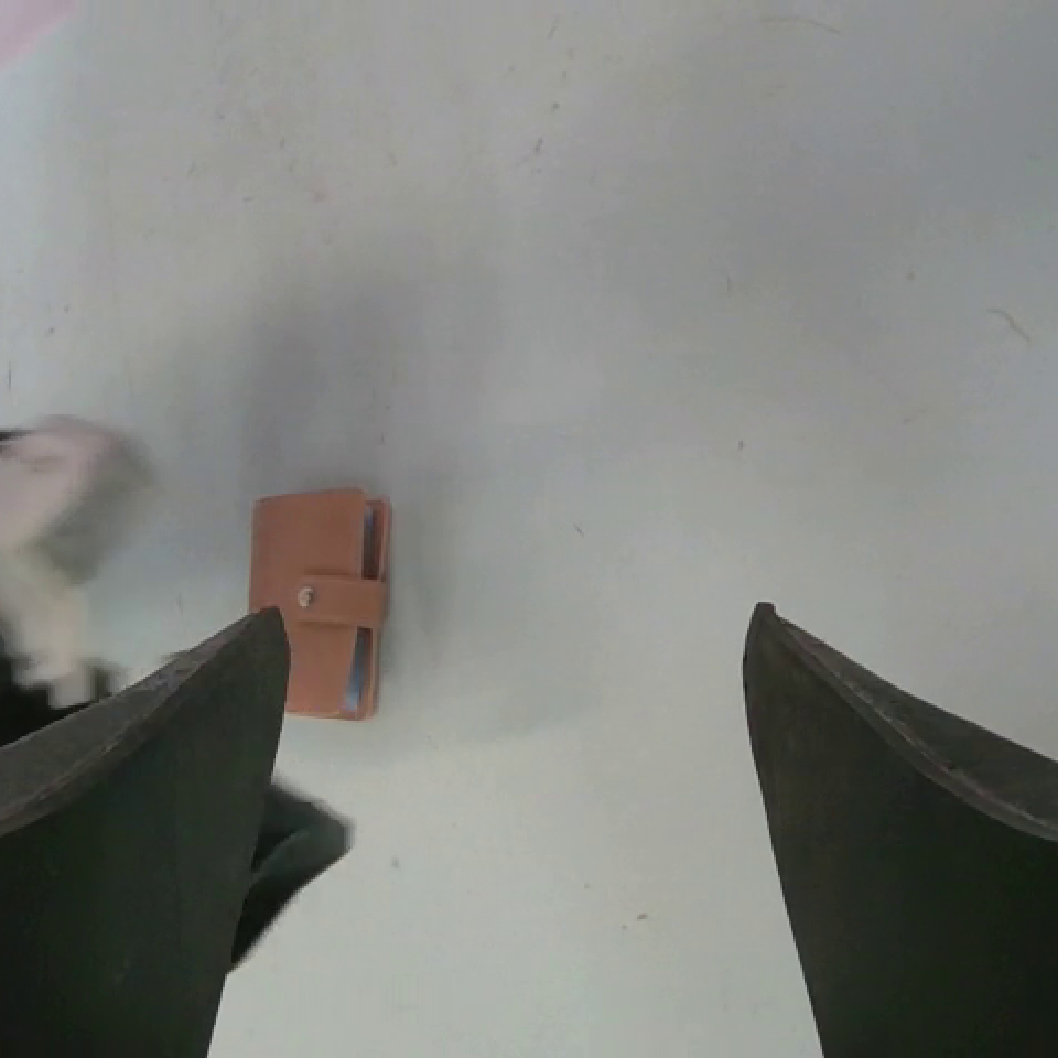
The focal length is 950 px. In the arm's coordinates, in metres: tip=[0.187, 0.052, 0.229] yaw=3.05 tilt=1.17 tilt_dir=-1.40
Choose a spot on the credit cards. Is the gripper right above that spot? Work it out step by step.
Credit cards: at (358, 673)
Where the gripper would land: (842, 683)
Offset right in the picture ~ -0.208 m
Offset up in the picture ~ 0.008 m
Picture right, in the arm's axes = (cos(yaw), sin(yaw)) = (cos(3.05), sin(3.05)) = (-0.996, 0.091)
Picture up, in the arm's axes = (-sin(yaw), cos(yaw)) = (-0.091, -0.996)
Move = offset right * picture right + offset up * picture up = -0.208 * (-0.996, 0.091) + 0.008 * (-0.091, -0.996) = (0.206, -0.027) m
Target = tip + move = (0.187, 0.052) + (0.206, -0.027) = (0.393, 0.025) m
Distance to move = sqrt(0.206**2 + (-0.027)**2) = 0.208 m
Lined up (within 0.02 m)? 0.208 >= 0.02, so no
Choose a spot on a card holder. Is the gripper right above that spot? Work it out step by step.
Card holder: at (316, 578)
Where the gripper would land: (842, 683)
Offset right in the picture ~ -0.227 m
Offset up in the picture ~ 0.051 m
Picture right, in the arm's axes = (cos(yaw), sin(yaw)) = (cos(3.05), sin(3.05)) = (-0.996, 0.091)
Picture up, in the arm's axes = (-sin(yaw), cos(yaw)) = (-0.091, -0.996)
Move = offset right * picture right + offset up * picture up = -0.227 * (-0.996, 0.091) + 0.051 * (-0.091, -0.996) = (0.221, -0.071) m
Target = tip + move = (0.187, 0.052) + (0.221, -0.071) = (0.408, -0.019) m
Distance to move = sqrt(0.221**2 + (-0.071)**2) = 0.232 m
Lined up (within 0.02 m)? 0.232 >= 0.02, so no
